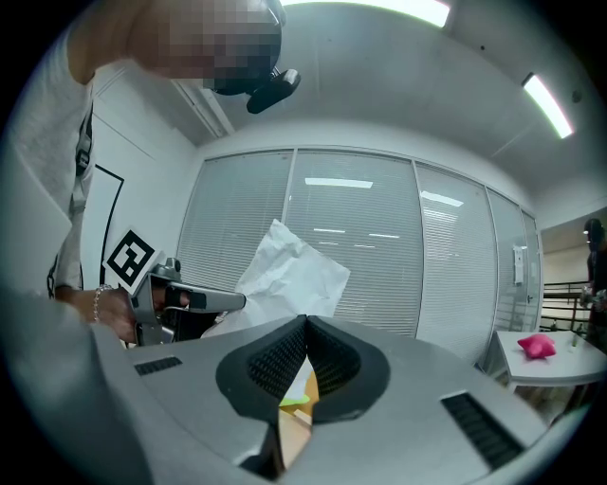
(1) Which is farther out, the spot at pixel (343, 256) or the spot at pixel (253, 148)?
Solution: spot at pixel (253, 148)
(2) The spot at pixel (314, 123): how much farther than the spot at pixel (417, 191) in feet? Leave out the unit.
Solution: 0.9
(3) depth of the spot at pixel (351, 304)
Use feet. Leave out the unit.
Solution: 3.2
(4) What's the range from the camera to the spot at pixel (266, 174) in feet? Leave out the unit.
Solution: 4.2
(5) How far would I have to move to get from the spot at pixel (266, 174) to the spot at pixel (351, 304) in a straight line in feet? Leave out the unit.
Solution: 4.4
